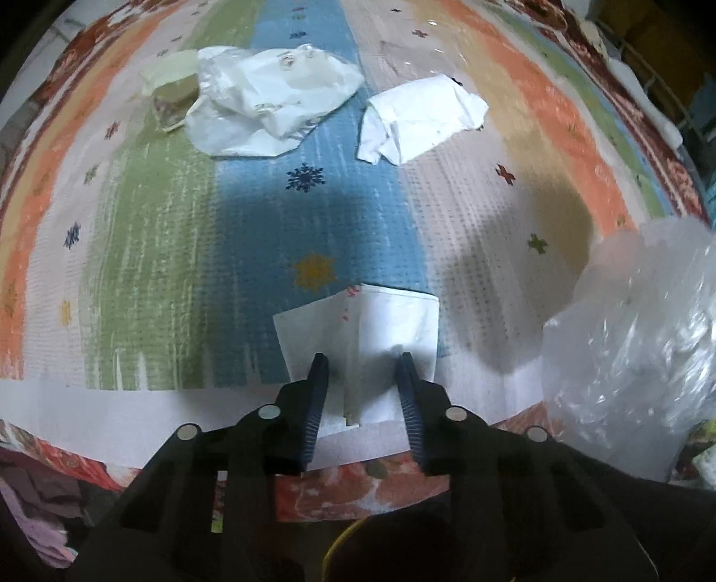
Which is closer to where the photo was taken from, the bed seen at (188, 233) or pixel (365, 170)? bed seen at (188, 233)
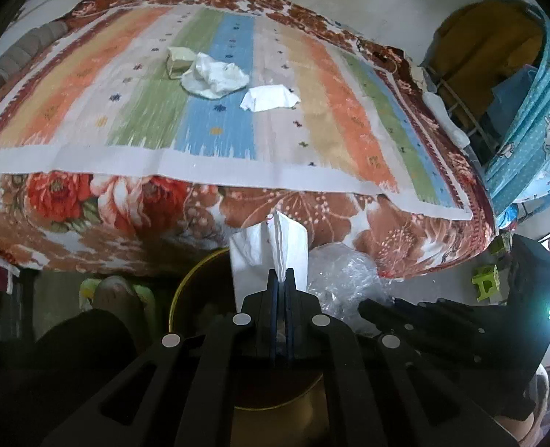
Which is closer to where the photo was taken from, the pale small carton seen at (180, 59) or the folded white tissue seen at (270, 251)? folded white tissue
